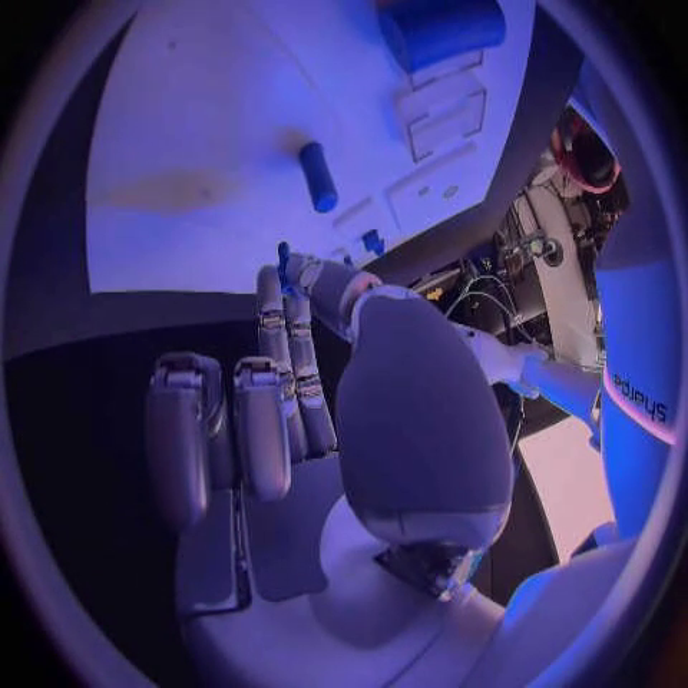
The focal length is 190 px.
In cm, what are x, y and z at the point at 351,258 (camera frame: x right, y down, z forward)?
(2.0, -10.9, 30.1)

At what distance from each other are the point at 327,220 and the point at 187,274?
0.163 meters

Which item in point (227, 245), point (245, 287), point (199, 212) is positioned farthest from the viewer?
point (245, 287)

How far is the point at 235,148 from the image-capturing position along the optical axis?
0.086 m

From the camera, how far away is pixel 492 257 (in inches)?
20.78

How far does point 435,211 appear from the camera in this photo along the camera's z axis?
24.6 centimetres

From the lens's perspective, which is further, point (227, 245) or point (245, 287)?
point (245, 287)

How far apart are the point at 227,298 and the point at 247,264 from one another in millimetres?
98

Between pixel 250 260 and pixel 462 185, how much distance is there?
0.288m

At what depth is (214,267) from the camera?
0.602ft

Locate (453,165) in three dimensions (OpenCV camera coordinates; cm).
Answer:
(12.7, -15.8, 15.7)

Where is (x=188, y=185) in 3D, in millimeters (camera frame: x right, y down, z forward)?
(-101, -84, 88)

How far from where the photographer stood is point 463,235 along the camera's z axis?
1.281 ft

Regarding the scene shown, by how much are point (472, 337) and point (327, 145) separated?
386 millimetres

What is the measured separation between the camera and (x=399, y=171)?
159 millimetres

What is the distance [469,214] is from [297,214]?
1.078 ft

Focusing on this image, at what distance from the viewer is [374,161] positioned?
0.462ft

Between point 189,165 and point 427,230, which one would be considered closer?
point 189,165

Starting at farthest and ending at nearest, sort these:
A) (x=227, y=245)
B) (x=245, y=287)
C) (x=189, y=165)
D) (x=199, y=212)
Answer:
(x=245, y=287) → (x=227, y=245) → (x=199, y=212) → (x=189, y=165)

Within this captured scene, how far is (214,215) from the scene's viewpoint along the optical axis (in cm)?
12.3

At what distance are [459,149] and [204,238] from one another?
0.260 m

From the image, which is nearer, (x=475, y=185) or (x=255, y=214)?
(x=255, y=214)

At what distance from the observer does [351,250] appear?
27.8 centimetres
